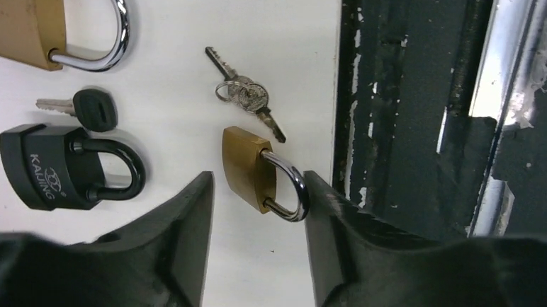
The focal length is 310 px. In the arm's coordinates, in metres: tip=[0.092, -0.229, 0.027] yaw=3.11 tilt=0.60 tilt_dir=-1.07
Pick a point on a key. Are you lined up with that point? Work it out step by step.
Key: pixel (91, 107)
Where the gripper would land if lowered straight down: (258, 176)
Offset right in the image: about -0.107 m
Offset up in the image: about 0.025 m
Image right, in the arm's axes = (cos(yaw), sin(yaw)) = (cos(3.11), sin(3.11)) = (-1.000, 0.032)
Image up, in the arm's axes = (-sin(yaw), cos(yaw)) = (-0.032, -1.000)
Move = offset right * image right + offset up * image up = -0.107 * (-1.000, 0.032) + 0.025 * (-0.032, -1.000) = (0.106, -0.028) m
Goal = tip + move = (0.092, -0.229) + (0.106, -0.028) = (0.198, -0.257) m
Distance to move = sqrt(0.106^2 + (-0.028)^2) = 0.110 m
Lined up (within 0.02 m)? 0.110 >= 0.02, so no
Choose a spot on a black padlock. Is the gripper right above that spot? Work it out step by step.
Black padlock: pixel (50, 158)
Where the gripper would land if lowered straight down: (258, 176)
Offset right in the image: about -0.127 m
Offset up in the image: about -0.004 m
Image right, in the arm's axes = (cos(yaw), sin(yaw)) = (cos(3.11), sin(3.11)) = (-1.000, 0.032)
Image up, in the arm's axes = (-sin(yaw), cos(yaw)) = (-0.032, -1.000)
Move = offset right * image right + offset up * image up = -0.127 * (-1.000, 0.032) + (-0.004) * (-0.032, -1.000) = (0.127, 0.000) m
Goal = tip + move = (0.092, -0.229) + (0.127, 0.000) = (0.219, -0.229) m
Distance to move = sqrt(0.127^2 + 0.000^2) = 0.127 m
Lined up (within 0.02 m)? 0.127 >= 0.02, so no
